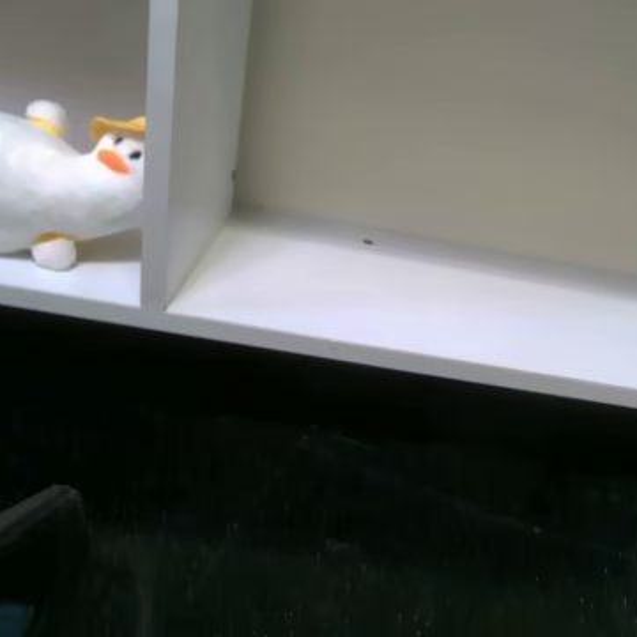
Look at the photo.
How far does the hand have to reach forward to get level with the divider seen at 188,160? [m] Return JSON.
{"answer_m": 0.234}

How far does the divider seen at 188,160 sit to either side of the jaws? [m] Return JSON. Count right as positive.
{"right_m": -0.097}

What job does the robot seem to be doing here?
Unclear; possibly picking or placing items on a shelf

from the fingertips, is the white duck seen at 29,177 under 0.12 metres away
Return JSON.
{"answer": false}

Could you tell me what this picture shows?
A white shelf split by an upright panel has a white duck-like toy with an orange beak and yellow hat lying on the left side, while the right side is empty and the area below is dark.

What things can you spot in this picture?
White shelf, upright divider, white plush toy with yellow hat

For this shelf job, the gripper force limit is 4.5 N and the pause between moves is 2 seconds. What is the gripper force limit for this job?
The gripper force limit is 4.5 N.

